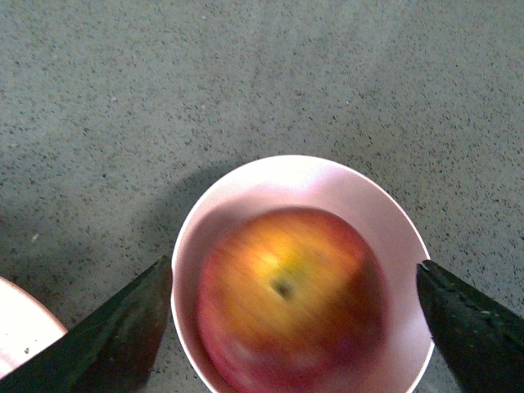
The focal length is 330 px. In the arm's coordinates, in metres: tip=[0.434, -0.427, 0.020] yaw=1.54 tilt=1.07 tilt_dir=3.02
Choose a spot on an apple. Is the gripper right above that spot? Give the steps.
Apple: at (290, 311)
Where the gripper would land: (281, 281)
Error right in the image: about 0.003 m
Error up in the image: about -0.010 m
Image right, in the arm's axes = (cos(yaw), sin(yaw)) = (cos(1.54), sin(1.54)) = (0.031, 1.000)
Image up, in the arm's axes = (-sin(yaw), cos(yaw)) = (-1.000, 0.031)
Move = error right * image right + error up * image up = 0.003 * (0.031, 1.000) + (-0.010) * (-1.000, 0.031) = (0.010, 0.003) m
Goal = tip + move = (0.434, -0.427) + (0.010, 0.003) = (0.444, -0.424) m
Length of the move = sqrt(0.010^2 + 0.003^2) = 0.010 m
Lined up (within 0.02 m)? 0.010 < 0.02, so yes
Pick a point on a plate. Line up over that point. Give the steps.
Plate: at (29, 327)
Where the gripper would land: (281, 281)
Error right in the image: about -0.095 m
Error up in the image: about -0.012 m
Image right, in the arm's axes = (cos(yaw), sin(yaw)) = (cos(1.54), sin(1.54)) = (0.031, 1.000)
Image up, in the arm's axes = (-sin(yaw), cos(yaw)) = (-1.000, 0.031)
Move = error right * image right + error up * image up = -0.095 * (0.031, 1.000) + (-0.012) * (-1.000, 0.031) = (0.009, -0.095) m
Goal = tip + move = (0.434, -0.427) + (0.009, -0.095) = (0.443, -0.522) m
Length of the move = sqrt(0.009^2 + (-0.095)^2) = 0.095 m
Lined up before the move (within 0.02 m)? 0.095 >= 0.02, so no
